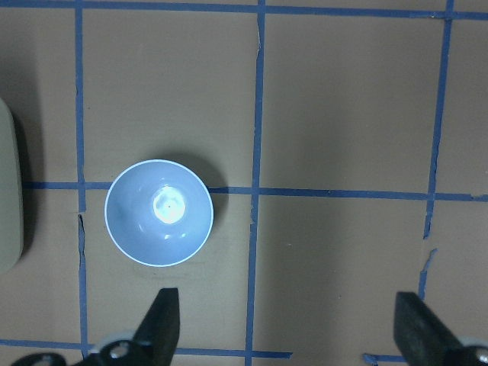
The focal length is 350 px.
Check whether the width of the blue bowl at x=158, y=202 is under 60 mm. (yes/no)
No.
What is the distance between the camera and the blue bowl at x=158, y=202? No need to be exact. Answer in a sentence.
The range from the camera to the blue bowl at x=158, y=202 is 489 mm.
